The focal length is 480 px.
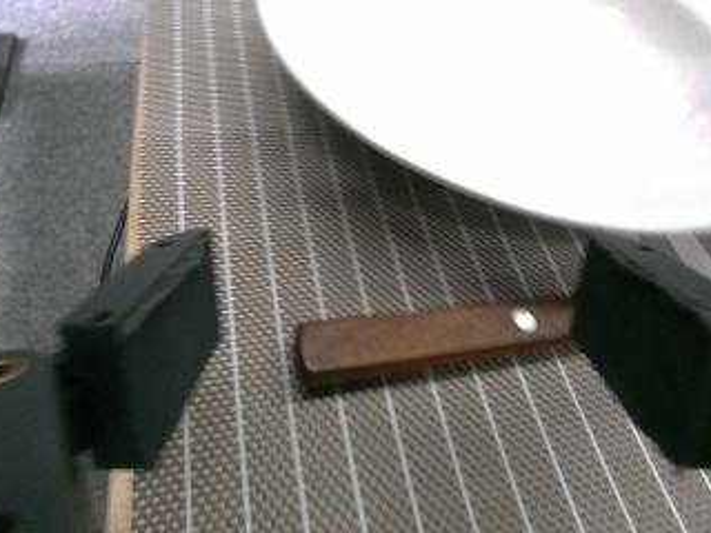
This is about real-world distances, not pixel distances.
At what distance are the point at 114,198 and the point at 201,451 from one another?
36.71 inches

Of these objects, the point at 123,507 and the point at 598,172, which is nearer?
the point at 123,507

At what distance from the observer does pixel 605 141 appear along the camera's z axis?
17.8 cm

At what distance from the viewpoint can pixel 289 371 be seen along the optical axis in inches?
4.99

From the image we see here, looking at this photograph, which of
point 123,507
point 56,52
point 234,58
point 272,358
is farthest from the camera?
point 56,52

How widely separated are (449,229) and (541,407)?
61mm

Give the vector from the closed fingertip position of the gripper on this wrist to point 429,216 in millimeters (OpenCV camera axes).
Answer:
(17, -12, 51)

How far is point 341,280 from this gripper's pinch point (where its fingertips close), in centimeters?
3.8

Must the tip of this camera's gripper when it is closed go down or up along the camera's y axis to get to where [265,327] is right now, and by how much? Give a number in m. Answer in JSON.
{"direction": "down", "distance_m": 0.021}

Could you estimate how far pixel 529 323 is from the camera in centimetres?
13.4

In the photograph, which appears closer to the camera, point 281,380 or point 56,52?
point 281,380

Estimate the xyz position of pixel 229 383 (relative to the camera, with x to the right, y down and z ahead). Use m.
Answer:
(-0.032, 0.030, 0.124)

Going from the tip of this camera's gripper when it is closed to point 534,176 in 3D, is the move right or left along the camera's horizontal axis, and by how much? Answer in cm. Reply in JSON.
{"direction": "right", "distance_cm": 4.1}

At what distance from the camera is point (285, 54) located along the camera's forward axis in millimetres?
141

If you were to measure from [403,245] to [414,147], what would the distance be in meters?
0.034

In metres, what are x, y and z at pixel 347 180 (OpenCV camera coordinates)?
(-0.002, -0.029, 0.164)

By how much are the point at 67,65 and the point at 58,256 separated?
0.521 metres

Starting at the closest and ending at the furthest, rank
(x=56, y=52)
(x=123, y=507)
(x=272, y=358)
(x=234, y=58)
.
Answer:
(x=123, y=507)
(x=272, y=358)
(x=234, y=58)
(x=56, y=52)

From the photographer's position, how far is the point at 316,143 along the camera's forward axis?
6.79 inches

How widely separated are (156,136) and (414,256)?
98 mm

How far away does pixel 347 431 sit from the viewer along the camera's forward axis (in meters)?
0.120

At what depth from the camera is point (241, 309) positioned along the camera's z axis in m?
0.135

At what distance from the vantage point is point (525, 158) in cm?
17.0

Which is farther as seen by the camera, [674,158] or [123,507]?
[674,158]

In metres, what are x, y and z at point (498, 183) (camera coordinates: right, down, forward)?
(0.037, -0.021, 0.123)

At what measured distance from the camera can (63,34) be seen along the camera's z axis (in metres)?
1.149

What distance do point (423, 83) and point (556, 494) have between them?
0.486 feet
